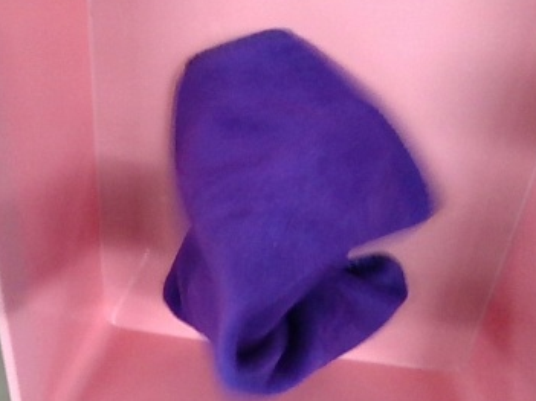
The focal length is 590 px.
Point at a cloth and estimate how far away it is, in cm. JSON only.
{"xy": [284, 230], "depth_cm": 25.4}
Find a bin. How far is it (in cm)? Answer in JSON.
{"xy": [41, 384], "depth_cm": 29.0}
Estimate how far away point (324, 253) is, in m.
0.266
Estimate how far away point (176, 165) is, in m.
0.296
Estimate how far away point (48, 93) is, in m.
0.250
